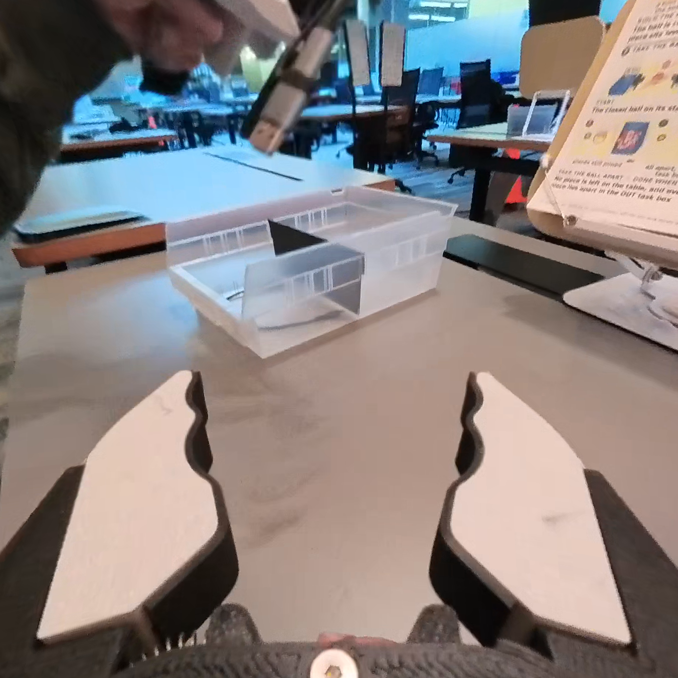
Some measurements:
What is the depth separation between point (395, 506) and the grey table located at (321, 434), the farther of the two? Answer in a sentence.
The grey table located at (321, 434) is 6.4 centimetres farther back.
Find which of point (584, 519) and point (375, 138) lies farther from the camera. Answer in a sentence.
My answer is point (375, 138).
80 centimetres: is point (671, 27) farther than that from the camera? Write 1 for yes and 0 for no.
0
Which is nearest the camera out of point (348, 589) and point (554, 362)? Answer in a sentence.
The closer one is point (348, 589).
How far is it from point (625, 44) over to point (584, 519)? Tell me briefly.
Approximately 51.1 centimetres.
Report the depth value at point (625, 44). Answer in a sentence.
That's 42.3 centimetres.
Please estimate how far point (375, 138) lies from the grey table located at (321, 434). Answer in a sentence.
That's roughly 371.7 centimetres.
